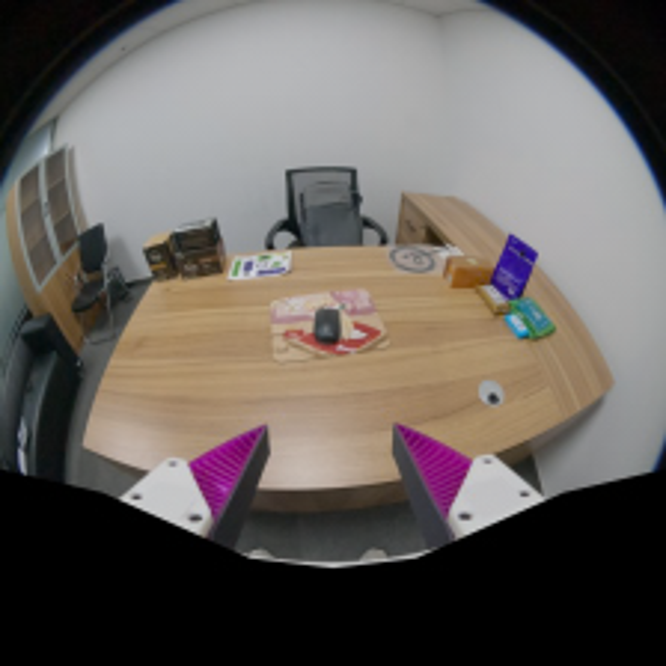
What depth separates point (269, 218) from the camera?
179.9 cm

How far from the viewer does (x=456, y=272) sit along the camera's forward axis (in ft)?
2.26

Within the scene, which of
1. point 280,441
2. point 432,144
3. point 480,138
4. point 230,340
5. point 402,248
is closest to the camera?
point 280,441

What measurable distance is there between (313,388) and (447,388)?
27.4cm

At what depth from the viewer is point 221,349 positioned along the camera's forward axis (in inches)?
21.78

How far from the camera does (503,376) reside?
508 millimetres

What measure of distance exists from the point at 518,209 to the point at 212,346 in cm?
146.4

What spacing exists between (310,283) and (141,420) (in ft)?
1.85

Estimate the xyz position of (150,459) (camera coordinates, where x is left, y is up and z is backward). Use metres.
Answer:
(0.354, -0.247, -0.357)

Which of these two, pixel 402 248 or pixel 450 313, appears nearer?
pixel 450 313

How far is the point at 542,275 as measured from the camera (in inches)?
33.07

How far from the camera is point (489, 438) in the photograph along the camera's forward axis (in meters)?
0.41

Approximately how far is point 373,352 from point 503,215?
1230mm

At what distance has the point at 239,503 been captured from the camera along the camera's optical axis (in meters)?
0.09

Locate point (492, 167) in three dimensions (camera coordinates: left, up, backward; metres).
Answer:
(-0.930, 0.960, -1.067)

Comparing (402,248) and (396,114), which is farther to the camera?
(396,114)

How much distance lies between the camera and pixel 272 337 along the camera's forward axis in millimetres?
581

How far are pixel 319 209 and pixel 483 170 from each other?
3.468ft

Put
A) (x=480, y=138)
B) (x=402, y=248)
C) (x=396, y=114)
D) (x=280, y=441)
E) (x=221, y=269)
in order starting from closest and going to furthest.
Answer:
(x=280, y=441) < (x=221, y=269) < (x=402, y=248) < (x=480, y=138) < (x=396, y=114)

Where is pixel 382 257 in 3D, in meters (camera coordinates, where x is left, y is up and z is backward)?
(-0.160, 0.246, -0.825)

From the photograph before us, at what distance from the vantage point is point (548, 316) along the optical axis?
657mm

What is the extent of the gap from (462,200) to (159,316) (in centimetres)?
178.2

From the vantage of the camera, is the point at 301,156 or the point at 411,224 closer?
the point at 411,224
